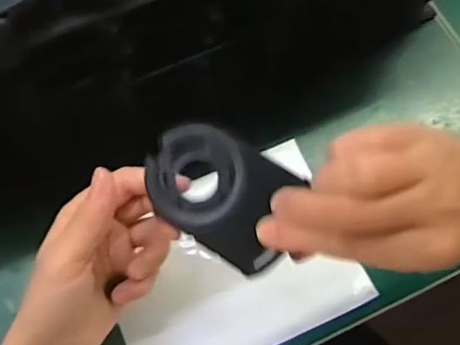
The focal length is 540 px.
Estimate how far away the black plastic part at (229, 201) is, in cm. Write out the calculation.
Edges: (144, 166), (280, 254)
True span ≈ 8.3 cm
Span in the image = √((280 - 144)² + (254 - 166)²) = 162 px
Depth = focal length × true span / span in the image = 540 × 8.3 / 162 = 27.7 cm
